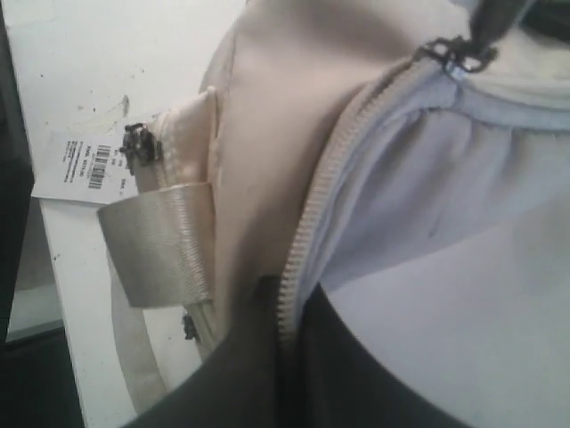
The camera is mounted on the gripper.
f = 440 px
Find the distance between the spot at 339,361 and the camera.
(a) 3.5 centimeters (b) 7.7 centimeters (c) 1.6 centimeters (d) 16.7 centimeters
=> b
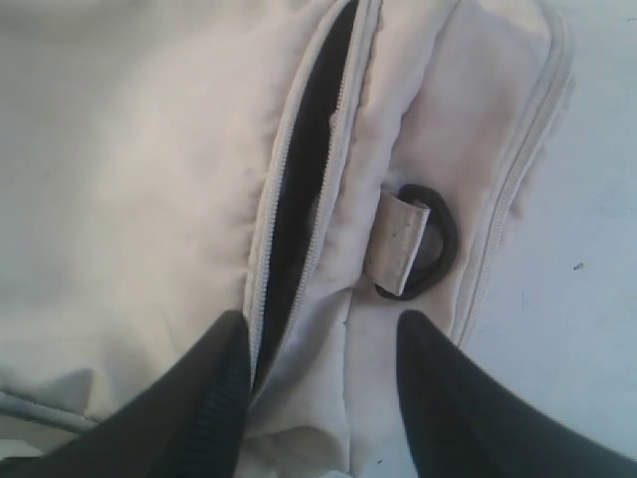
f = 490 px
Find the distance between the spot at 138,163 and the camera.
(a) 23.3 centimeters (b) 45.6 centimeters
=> a
